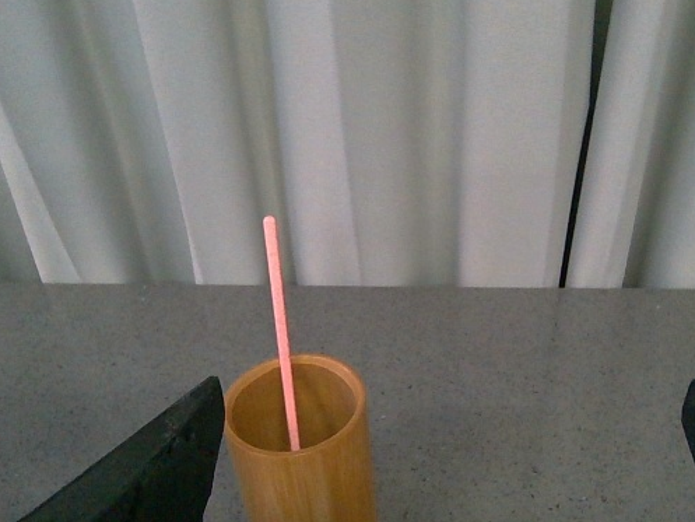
**Question:** Distance, please: fingertips to the holder at column 302, row 479.
A. 9.1cm
B. 21.5cm
C. 14.0cm
D. 5.9cm
**Answer:** B. 21.5cm

